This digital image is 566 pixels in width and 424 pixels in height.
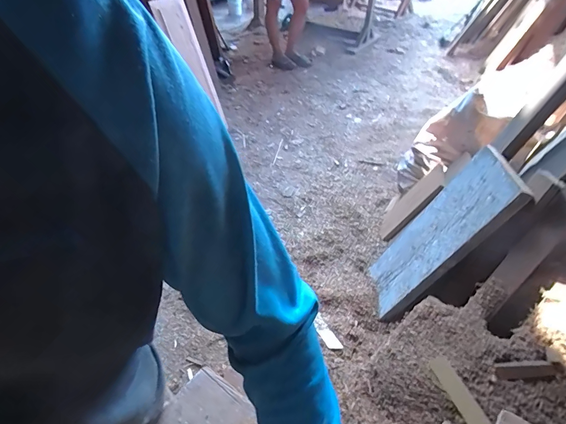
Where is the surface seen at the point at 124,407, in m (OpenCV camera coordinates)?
(-0.185, 0.229, 0.421)

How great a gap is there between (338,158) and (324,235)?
70.5 cm

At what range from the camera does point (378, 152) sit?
2.275 metres

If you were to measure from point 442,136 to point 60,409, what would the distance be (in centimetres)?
153.6

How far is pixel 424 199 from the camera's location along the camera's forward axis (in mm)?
1532

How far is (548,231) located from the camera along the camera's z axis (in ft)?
3.133

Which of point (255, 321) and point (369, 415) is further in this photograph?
point (369, 415)

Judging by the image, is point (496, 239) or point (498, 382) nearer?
point (498, 382)

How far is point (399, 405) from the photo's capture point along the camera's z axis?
943mm

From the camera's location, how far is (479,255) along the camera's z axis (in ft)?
3.423

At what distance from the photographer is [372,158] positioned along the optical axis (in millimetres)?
2263

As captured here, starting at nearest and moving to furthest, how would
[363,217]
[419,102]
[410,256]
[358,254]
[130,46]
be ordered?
[130,46] < [410,256] < [358,254] < [363,217] < [419,102]

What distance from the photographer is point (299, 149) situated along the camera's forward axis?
7.534 ft

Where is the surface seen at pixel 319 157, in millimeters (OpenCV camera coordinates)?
(223, -334, 2232)

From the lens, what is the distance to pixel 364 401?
993 millimetres

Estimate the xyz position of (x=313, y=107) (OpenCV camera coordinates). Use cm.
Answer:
(22.7, -77.9, 270.5)

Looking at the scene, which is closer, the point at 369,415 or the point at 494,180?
the point at 369,415

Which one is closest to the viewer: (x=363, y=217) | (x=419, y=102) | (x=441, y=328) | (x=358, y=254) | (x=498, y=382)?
(x=498, y=382)

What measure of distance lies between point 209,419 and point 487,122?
1366 mm

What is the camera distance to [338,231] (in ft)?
5.622

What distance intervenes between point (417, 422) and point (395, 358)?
0.158 metres

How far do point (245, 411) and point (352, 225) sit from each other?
1.246 meters

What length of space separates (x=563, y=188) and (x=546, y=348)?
1.313 ft
